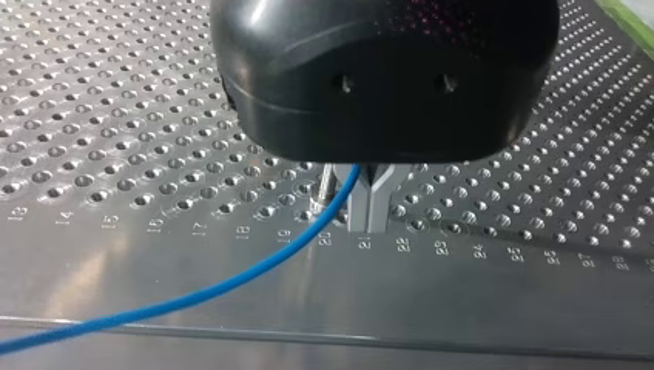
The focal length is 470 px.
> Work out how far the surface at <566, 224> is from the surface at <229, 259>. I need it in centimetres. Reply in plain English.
A string stretched from the surface at <566, 224> to the surface at <229, 259> would measure 19.0 cm.
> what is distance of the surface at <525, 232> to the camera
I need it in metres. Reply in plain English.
Seen from the camera, the surface at <525, 232> lies at a depth of 0.257 m.
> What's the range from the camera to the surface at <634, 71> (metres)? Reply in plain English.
The distance from the camera to the surface at <634, 71> is 0.444 m.
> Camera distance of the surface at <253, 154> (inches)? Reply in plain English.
From where the picture was taken, the surface at <253, 154> is about 10.5 in away.
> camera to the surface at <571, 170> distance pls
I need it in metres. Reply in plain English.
Along the camera's viewing axis, the surface at <571, 170> is 0.307 m out.
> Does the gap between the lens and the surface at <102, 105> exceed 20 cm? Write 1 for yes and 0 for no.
1
